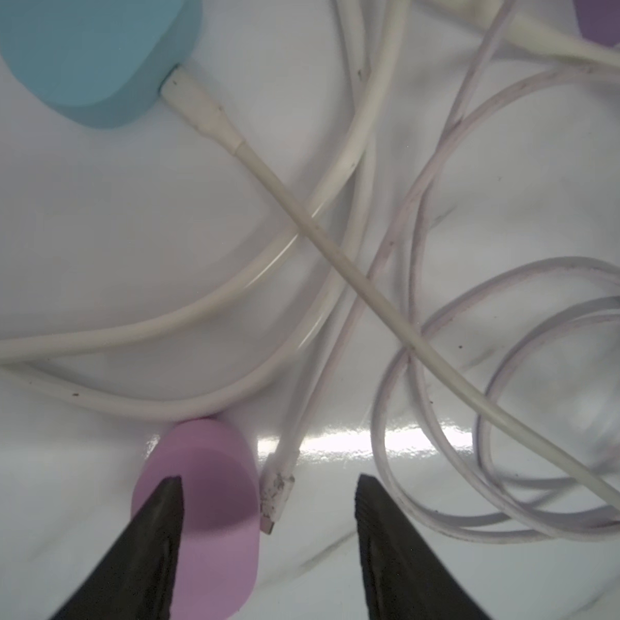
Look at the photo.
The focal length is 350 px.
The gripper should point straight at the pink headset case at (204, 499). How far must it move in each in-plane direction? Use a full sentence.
In the plane at right angles to the fingers, the tool must move to align with the pink headset case at (204, 499) by 1.9 cm left and 0.5 cm down.
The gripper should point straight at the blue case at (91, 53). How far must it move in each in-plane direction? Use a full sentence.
In the plane at right angles to the fingers, the tool must move to align with the blue case at (91, 53) by 4.4 cm left and 10.0 cm up.
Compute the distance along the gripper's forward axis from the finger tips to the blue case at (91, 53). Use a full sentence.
The remaining forward travel before the fingers are even with the blue case at (91, 53) is 4.0 cm.
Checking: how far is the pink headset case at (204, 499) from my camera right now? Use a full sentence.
The z-distance from the camera to the pink headset case at (204, 499) is 10.0 cm.
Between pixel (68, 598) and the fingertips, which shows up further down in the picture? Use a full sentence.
Pixel (68, 598) is further down in the picture.
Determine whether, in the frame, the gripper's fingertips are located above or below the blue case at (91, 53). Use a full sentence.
In the frame, the gripper's fingertips are below the blue case at (91, 53).
